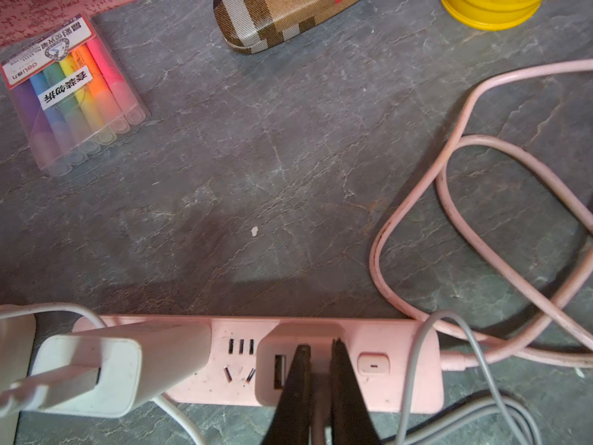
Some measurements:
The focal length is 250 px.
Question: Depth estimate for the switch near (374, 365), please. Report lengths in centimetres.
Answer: 14.0 centimetres

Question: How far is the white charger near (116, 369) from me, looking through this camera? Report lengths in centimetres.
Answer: 10.3 centimetres

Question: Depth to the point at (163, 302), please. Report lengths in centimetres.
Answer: 19.8 centimetres

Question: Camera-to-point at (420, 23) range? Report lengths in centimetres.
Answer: 22.5 centimetres

